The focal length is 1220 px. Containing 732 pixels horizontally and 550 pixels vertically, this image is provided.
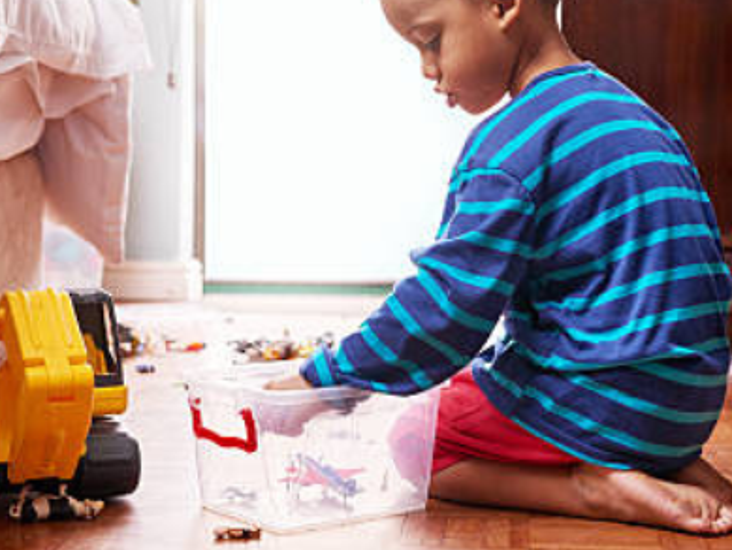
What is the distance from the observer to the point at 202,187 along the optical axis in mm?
4228

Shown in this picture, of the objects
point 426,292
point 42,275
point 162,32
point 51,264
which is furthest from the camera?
point 162,32

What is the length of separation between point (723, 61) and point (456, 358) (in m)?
1.46

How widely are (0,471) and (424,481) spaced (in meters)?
0.46

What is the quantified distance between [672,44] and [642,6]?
0.32 ft

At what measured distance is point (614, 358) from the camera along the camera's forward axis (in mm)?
1257

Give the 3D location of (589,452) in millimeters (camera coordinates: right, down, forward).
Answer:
(234, 186, 1272)

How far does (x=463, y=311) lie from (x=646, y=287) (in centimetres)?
20

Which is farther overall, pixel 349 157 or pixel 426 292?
pixel 349 157

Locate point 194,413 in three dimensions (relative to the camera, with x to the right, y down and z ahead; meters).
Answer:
(-0.18, 0.15, 1.29)

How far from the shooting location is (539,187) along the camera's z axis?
4.15 ft

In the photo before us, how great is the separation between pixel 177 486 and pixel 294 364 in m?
0.20

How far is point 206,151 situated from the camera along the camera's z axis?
14.0 ft

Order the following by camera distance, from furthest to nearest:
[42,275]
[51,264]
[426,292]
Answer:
[51,264] → [42,275] → [426,292]

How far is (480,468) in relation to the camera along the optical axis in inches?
52.7

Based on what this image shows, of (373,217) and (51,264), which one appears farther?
(373,217)

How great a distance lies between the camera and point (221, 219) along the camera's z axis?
431 cm

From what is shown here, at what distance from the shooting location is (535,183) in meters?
1.26

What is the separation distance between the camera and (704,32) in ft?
8.06

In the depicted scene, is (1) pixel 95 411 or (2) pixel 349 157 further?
(2) pixel 349 157

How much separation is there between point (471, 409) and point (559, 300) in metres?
0.16

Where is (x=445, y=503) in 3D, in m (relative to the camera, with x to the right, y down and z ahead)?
(0.09, 0.25, 1.36)

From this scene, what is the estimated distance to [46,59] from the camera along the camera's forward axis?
172cm
